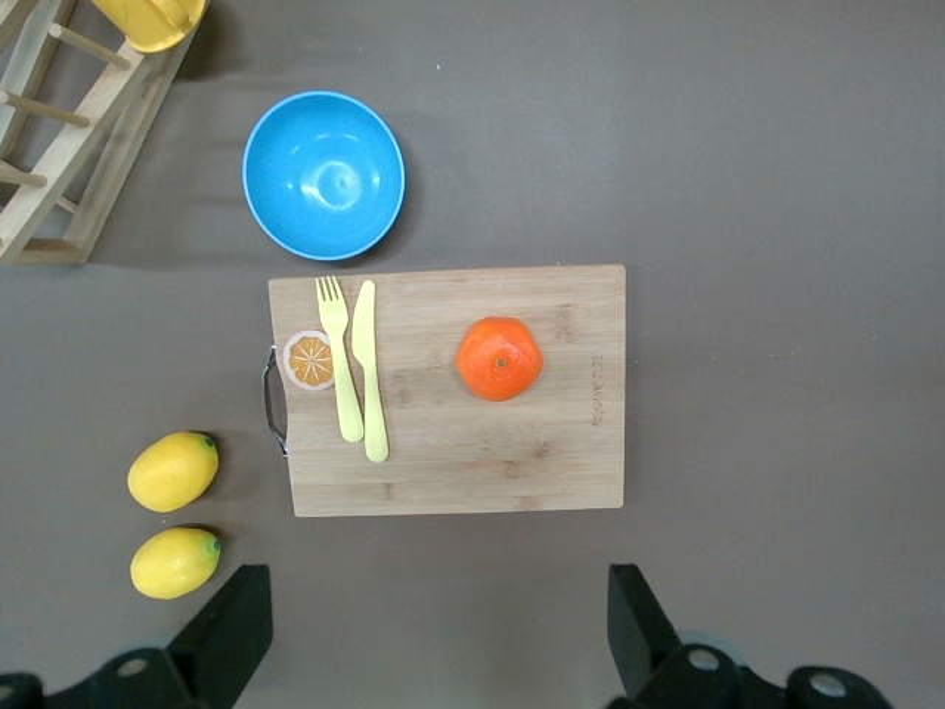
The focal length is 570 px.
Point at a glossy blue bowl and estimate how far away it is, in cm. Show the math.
Location: (322, 161)
Edge pixels: (323, 92), (323, 259)
Size in the image = 259 - 92 = 167 px
Real size ≈ 13.4 cm
Depth = focal length × real size / size in the image = 570 × 13.4 / 167 = 45.7 cm
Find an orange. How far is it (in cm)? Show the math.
Location: (499, 361)
Edge pixels: (462, 377), (533, 338)
Size in the image = √((533 - 462)² + (377 - 338)²) = 81 px
Real size ≈ 7.0 cm
Depth = focal length × real size / size in the image = 570 × 7.0 / 81 = 49.3 cm
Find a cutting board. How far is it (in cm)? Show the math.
Location: (542, 449)
Edge pixels: (285, 399), (623, 385)
Size in the image = √((623 - 285)² + (399 - 385)²) = 338 px
Real size ≈ 32.3 cm
Depth = focal length × real size / size in the image = 570 × 32.3 / 338 = 54.5 cm
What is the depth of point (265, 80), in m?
0.508
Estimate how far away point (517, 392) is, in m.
0.496
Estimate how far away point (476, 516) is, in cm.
58.1
